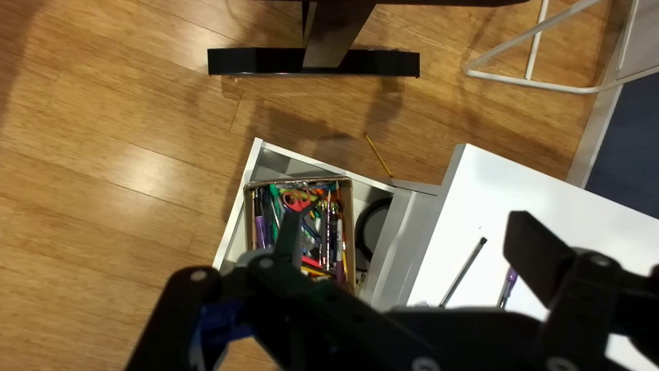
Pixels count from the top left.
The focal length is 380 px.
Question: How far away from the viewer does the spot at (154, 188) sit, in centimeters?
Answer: 119.9 cm

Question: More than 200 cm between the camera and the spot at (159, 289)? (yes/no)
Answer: no

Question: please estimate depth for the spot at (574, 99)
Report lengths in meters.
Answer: 1.366 m

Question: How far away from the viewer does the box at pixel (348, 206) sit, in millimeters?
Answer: 728 mm

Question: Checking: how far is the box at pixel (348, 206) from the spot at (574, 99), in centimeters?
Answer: 111.8 cm

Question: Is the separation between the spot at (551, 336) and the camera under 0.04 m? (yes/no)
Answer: no

